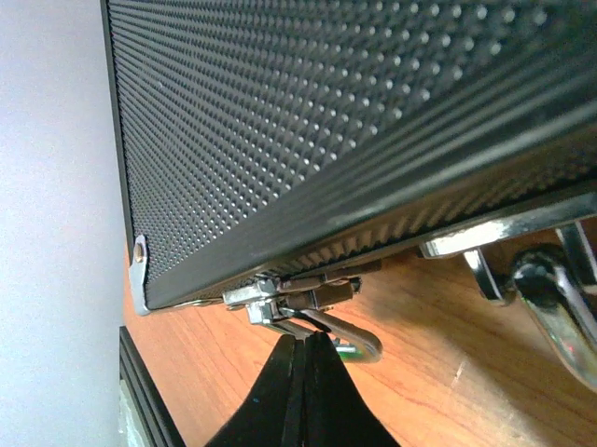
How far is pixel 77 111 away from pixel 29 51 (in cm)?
6.3

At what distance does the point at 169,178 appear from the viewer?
0.280 ft

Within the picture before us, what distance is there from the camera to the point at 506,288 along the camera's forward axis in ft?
0.203

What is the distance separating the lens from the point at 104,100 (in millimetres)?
388

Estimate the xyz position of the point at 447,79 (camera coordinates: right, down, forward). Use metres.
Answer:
(0.011, -0.011, 0.028)

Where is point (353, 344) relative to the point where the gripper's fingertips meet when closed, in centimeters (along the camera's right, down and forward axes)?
(1.4, 0.0, 0.6)

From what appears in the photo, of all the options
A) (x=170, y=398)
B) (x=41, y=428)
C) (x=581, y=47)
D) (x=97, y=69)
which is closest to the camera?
(x=581, y=47)

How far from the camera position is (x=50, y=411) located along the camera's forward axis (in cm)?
44.7

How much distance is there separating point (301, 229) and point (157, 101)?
69mm

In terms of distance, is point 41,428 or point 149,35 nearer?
point 149,35

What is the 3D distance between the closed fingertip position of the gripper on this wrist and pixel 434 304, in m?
0.038

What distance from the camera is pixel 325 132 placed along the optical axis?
40 mm

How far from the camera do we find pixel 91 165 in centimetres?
39.9

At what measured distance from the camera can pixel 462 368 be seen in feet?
0.309

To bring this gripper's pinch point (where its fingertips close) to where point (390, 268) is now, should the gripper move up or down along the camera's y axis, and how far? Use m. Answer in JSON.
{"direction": "up", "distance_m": 0.020}

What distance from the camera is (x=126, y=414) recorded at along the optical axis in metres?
0.443

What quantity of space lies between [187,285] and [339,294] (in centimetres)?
4.0

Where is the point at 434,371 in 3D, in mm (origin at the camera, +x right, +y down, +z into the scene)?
(37, 41, 101)

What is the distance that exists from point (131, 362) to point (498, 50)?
0.486 m

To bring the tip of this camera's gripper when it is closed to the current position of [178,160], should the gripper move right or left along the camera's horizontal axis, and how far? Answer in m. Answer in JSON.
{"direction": "left", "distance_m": 0.027}

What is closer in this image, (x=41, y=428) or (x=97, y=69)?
(x=97, y=69)

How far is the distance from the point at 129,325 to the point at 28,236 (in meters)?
0.142

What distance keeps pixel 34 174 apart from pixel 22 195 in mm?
24

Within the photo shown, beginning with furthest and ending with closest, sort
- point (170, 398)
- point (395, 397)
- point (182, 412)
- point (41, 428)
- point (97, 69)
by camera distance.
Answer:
point (41, 428)
point (97, 69)
point (170, 398)
point (182, 412)
point (395, 397)

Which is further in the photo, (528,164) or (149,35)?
(149,35)

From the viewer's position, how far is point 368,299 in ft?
0.391

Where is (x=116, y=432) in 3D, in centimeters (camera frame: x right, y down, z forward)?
(-25.7, 29.5, 50.8)
